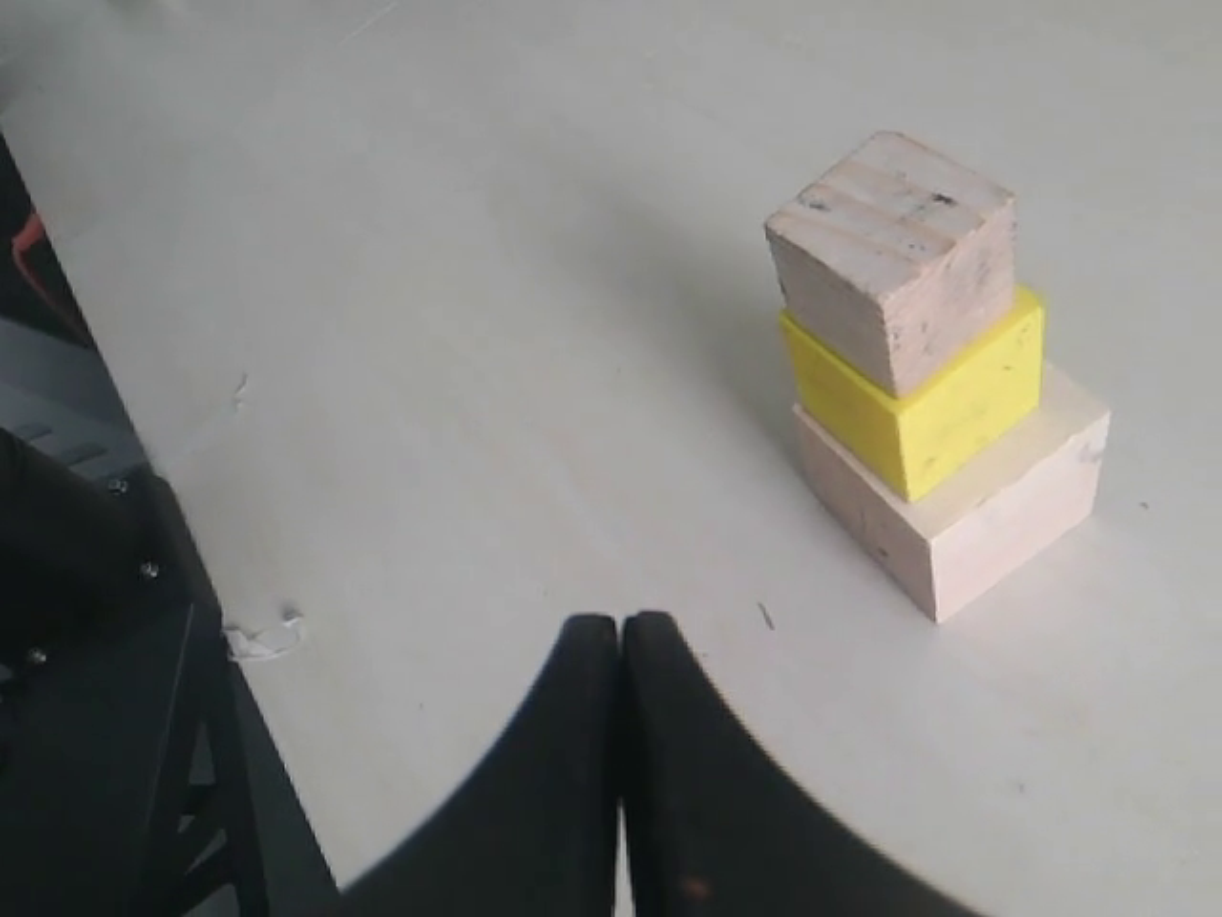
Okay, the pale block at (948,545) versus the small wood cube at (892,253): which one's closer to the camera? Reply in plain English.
The nearer one is the small wood cube.

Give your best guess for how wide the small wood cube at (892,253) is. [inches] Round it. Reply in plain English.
My estimate is 3 inches.

